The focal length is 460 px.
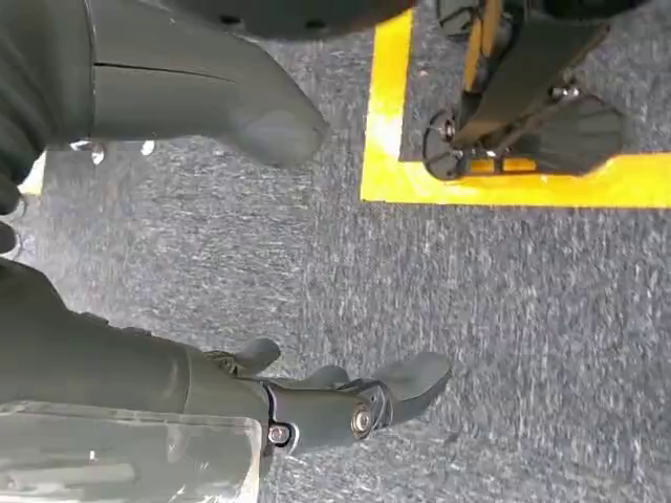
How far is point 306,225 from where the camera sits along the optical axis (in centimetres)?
75.6

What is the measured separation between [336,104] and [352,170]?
117 mm

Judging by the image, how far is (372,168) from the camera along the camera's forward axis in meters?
0.692

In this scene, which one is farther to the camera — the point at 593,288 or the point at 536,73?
the point at 593,288

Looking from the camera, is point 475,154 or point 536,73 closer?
point 536,73

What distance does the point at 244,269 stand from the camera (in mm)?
824

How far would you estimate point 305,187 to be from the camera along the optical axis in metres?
0.760

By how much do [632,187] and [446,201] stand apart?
0.708 ft

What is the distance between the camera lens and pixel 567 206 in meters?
0.547

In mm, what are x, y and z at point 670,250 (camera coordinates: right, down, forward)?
(362, -1, 491)

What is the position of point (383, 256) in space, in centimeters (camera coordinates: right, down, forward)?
(7.1, 0.7, 67.6)

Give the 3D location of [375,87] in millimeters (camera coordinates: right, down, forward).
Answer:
(62, -252, 697)

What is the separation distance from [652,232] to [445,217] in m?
0.237

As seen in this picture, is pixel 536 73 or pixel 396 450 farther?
pixel 396 450

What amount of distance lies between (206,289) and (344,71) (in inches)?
18.61

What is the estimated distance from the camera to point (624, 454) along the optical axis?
50.5cm

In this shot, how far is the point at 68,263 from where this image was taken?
3.780ft

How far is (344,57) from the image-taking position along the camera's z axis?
0.732 m

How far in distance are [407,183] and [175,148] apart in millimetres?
542

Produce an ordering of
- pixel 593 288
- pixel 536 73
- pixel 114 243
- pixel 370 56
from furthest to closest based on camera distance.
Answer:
pixel 114 243, pixel 370 56, pixel 593 288, pixel 536 73

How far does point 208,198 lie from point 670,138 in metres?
0.727

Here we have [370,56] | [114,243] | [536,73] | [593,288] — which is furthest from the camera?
[114,243]

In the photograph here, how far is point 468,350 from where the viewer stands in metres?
0.602
